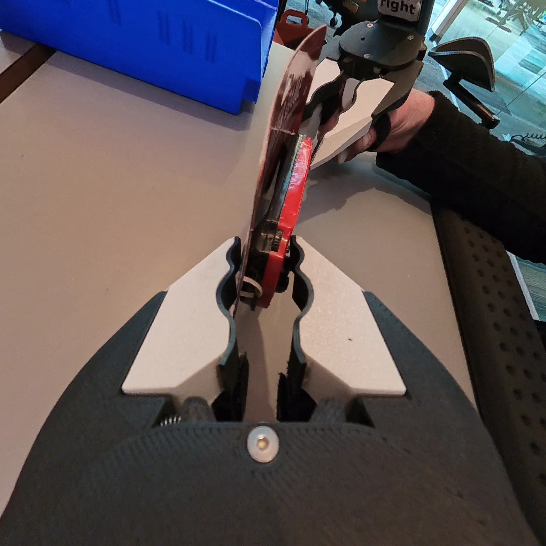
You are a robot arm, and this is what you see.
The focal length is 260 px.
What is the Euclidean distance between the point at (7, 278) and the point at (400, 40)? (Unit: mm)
372 millimetres
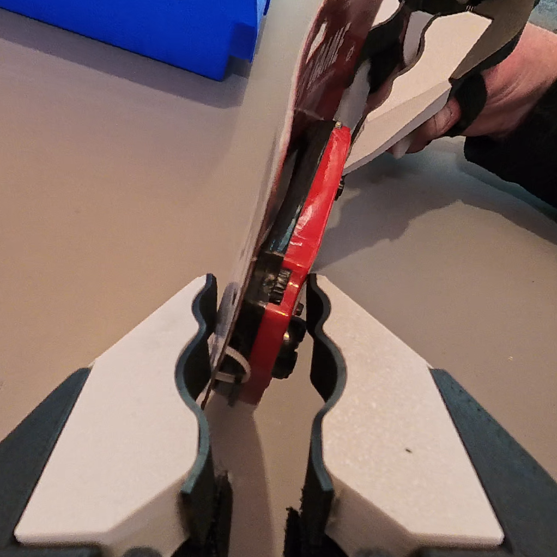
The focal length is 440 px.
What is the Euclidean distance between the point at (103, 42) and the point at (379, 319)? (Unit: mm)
282 millimetres
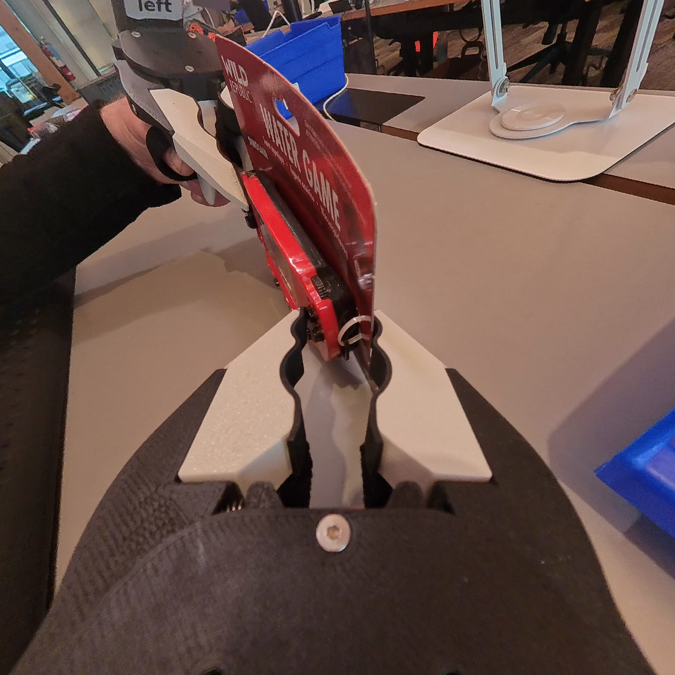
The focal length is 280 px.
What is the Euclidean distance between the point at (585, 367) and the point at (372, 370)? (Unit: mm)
144 millimetres
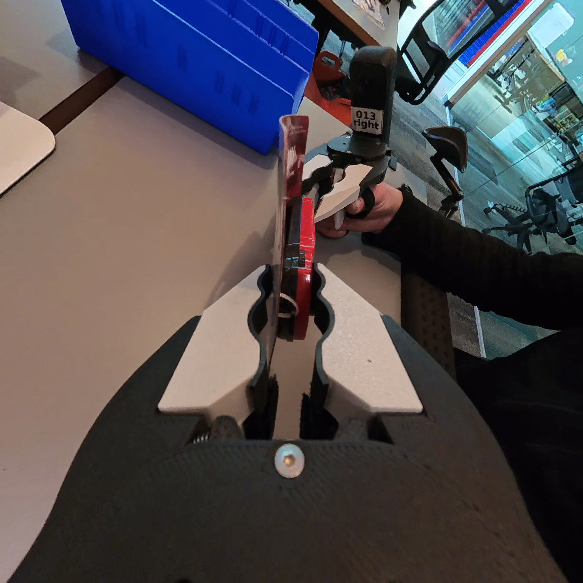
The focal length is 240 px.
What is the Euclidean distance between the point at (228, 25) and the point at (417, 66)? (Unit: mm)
2065 millimetres
